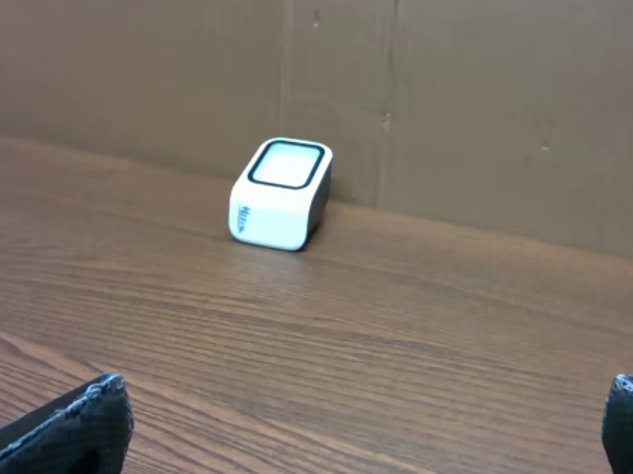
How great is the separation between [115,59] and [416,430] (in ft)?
2.25

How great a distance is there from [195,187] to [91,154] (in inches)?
8.95

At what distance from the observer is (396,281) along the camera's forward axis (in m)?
0.49

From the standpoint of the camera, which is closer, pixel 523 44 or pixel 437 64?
pixel 523 44

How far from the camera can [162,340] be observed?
0.40 metres

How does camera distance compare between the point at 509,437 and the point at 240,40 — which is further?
the point at 240,40

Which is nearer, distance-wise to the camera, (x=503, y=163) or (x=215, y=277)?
(x=215, y=277)

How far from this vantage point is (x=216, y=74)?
0.69 m

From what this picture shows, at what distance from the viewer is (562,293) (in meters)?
0.48

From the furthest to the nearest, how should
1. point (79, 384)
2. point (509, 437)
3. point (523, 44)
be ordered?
1. point (523, 44)
2. point (79, 384)
3. point (509, 437)

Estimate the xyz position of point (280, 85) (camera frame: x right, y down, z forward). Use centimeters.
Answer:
(-4.7, -20.2, 65.2)

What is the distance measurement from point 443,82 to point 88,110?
1.874ft

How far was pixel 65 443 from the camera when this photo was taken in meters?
0.08

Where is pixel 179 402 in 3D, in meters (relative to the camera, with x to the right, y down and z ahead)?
(-0.092, 0.112, 0.346)

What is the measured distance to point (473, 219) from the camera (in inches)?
24.36

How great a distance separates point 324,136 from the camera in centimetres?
65.5

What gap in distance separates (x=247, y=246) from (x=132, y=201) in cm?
19.4

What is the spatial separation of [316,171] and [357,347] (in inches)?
8.93

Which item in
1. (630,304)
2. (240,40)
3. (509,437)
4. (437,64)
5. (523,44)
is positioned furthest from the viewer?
(240,40)

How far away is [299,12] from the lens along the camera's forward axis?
603 millimetres

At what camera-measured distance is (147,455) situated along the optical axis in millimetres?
309

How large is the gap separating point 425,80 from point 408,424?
405 mm

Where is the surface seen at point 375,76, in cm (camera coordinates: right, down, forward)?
(7.4, -20.0, 59.7)
